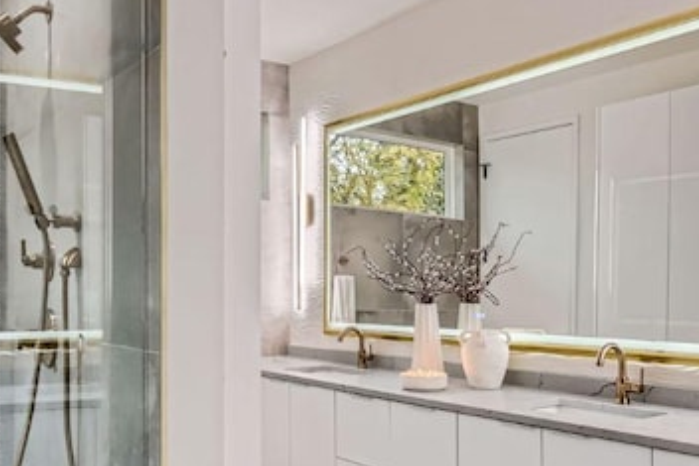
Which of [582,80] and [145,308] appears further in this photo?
[582,80]

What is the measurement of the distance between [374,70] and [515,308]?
63.5 inches

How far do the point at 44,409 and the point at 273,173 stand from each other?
3260mm

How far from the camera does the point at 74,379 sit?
135 centimetres

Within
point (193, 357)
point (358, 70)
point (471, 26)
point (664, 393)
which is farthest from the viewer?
point (358, 70)

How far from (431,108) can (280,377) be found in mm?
1570

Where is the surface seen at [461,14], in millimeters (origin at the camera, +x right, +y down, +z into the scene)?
(525, -1024, 3579)

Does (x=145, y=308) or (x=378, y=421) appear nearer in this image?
(x=145, y=308)

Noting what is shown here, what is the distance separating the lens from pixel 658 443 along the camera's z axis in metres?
2.03

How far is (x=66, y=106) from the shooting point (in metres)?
1.42

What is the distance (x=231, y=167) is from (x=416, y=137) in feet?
8.65

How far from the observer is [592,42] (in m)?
3.00

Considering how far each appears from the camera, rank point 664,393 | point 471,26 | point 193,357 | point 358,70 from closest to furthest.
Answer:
point 193,357 → point 664,393 → point 471,26 → point 358,70

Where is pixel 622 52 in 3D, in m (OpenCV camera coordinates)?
(1.05, -0.69, 2.93)

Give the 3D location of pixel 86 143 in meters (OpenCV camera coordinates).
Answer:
(-0.50, -0.17, 1.37)

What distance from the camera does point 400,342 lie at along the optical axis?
3.93 m

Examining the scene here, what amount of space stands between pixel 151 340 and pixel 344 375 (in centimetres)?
249

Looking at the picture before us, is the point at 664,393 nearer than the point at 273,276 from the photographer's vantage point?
Yes

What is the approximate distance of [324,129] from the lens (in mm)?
4446

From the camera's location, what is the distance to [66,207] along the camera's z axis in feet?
4.57

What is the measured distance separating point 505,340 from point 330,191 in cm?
163

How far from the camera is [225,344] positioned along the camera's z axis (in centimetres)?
127

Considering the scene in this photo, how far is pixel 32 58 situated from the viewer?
4.79 ft
